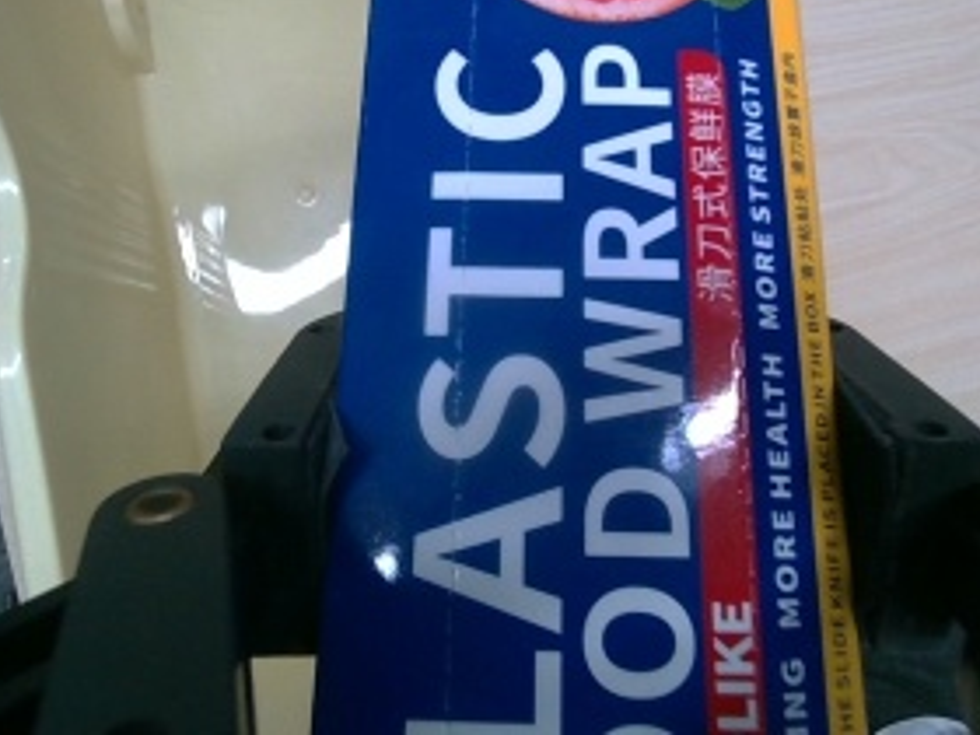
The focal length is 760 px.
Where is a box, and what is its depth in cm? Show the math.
Pixel: (575, 330)
Endpoints: (344, 315), (827, 315)
Span in the image = 827 - 344 = 483 px
True span ≈ 5.8 cm
Depth = focal length × true span / span in the image = 760 × 5.8 / 483 = 9.1 cm
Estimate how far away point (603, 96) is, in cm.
9.9
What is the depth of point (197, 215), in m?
0.367
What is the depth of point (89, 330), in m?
0.258
